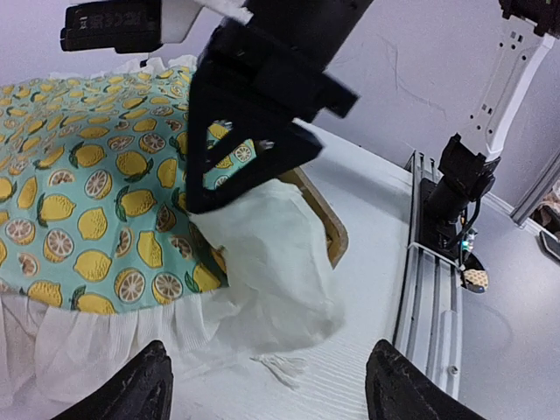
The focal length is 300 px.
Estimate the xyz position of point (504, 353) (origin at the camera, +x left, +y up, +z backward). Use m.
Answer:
(-0.309, -0.197, -0.281)

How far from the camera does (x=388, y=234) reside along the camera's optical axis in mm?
417

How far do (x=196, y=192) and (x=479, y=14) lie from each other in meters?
0.597

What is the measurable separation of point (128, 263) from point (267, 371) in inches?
6.27

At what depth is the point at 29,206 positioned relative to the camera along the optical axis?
15.2cm

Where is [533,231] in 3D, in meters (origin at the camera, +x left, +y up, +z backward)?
(-0.645, -0.064, -0.543)

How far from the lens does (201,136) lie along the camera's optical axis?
0.423ft

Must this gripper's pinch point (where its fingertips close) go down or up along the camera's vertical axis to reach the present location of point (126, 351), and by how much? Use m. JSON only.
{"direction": "down", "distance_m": 0.029}

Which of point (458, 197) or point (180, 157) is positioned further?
point (458, 197)

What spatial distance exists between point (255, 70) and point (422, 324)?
0.322 meters

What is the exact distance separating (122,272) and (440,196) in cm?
45.6

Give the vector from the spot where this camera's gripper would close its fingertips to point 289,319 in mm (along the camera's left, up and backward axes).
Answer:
(-10, -11, -66)

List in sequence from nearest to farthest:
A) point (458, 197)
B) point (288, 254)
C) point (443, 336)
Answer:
1. point (288, 254)
2. point (443, 336)
3. point (458, 197)

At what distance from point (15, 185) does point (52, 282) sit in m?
0.087

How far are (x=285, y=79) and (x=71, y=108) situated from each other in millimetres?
263

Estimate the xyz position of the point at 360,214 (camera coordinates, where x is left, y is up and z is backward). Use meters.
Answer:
(-0.132, -0.014, -0.434)

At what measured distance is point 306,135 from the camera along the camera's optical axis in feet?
0.438

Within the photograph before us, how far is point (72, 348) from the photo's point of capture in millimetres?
128

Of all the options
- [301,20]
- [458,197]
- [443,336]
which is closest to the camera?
[301,20]

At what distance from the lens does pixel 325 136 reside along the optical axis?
1.944 ft

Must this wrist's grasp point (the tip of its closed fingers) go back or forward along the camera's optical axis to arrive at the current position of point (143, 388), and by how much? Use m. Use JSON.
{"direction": "back", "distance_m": 0.022}

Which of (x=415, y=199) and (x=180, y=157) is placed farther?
(x=415, y=199)

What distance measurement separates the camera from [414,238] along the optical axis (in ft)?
1.330

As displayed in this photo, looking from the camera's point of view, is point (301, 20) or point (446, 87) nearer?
point (301, 20)

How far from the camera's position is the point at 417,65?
49.6cm

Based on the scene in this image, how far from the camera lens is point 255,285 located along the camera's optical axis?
0.529ft

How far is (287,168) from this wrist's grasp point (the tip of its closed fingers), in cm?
8.8
